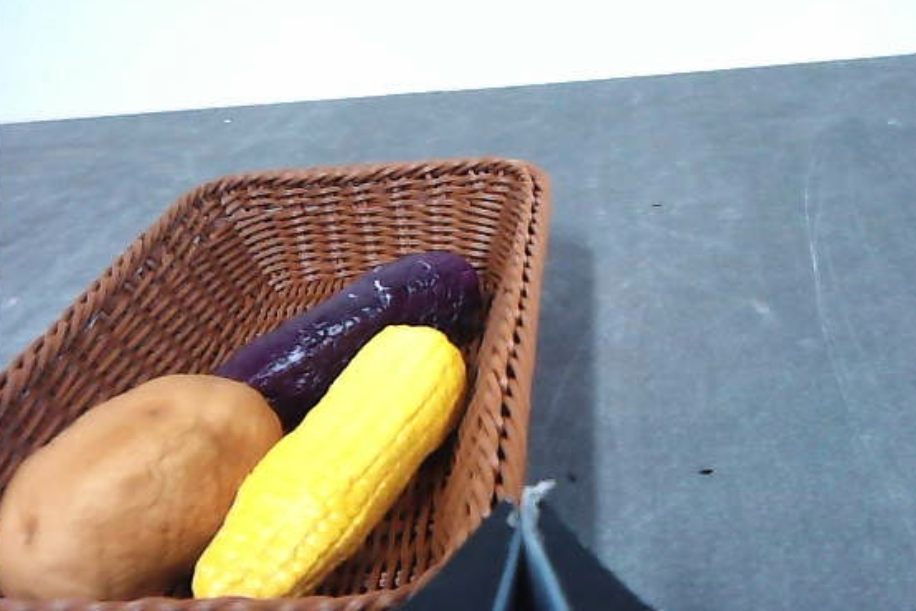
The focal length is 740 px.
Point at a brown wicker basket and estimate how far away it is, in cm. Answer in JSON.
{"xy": [248, 250], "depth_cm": 40.7}
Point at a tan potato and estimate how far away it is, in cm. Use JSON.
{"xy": [109, 514], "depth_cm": 21.8}
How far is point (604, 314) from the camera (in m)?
0.390
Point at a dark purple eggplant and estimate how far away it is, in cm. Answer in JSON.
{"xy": [428, 289], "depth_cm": 33.1}
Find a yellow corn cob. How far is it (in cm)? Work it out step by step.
Location: (317, 492)
Opposite edges: (288, 437), (380, 517)
Apparent span = sqrt((380 - 288)^2 + (517 - 437)^2) = 122 px
Physical span ≈ 4.1 cm
Distance from the camera = focal length * physical span / apparent span = 740 * 4.1 / 122 = 24.9 cm
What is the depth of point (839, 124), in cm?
56.1
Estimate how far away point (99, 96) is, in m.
0.720
